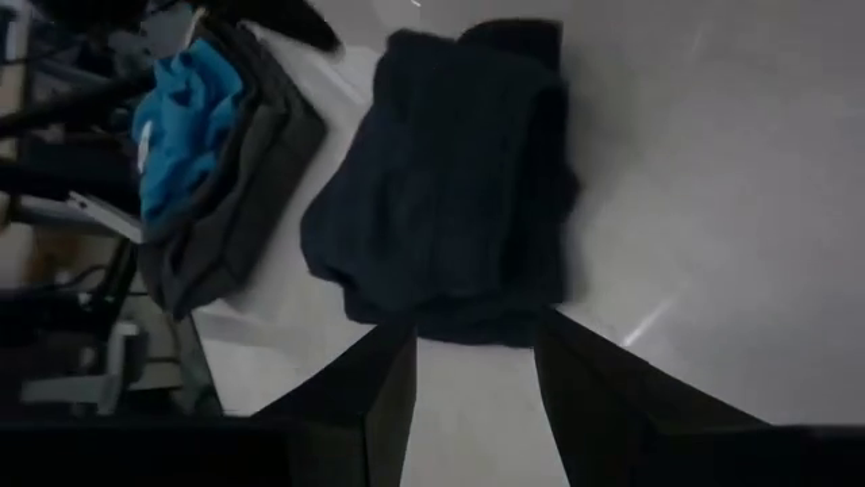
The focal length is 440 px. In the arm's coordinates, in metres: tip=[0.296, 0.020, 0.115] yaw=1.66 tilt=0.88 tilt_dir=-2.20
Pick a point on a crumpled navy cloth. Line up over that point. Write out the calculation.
Crumpled navy cloth: at (454, 188)
Spot straight below the gripper: (644, 321)
Gap right in the picture ≈ -0.065 m
Gap up in the picture ≈ 0.064 m
Picture right, in the arm's axes = (cos(yaw), sin(yaw)) = (cos(1.66), sin(1.66)) = (-0.089, 0.996)
Picture up, in the arm's axes = (-sin(yaw), cos(yaw)) = (-0.996, -0.089)
Move = gap right · picture right + gap up · picture up = -0.065 · (-0.089, 0.996) + 0.064 · (-0.996, -0.089) = (-0.058, -0.070) m
Target = tip + move = (0.296, 0.020) + (-0.058, -0.070) = (0.238, -0.050) m
Distance to move = √((-0.058)² + (-0.070)²) = 0.091 m
Lined up to begin with (within 0.02 m)? 0.091 ≥ 0.02, so no
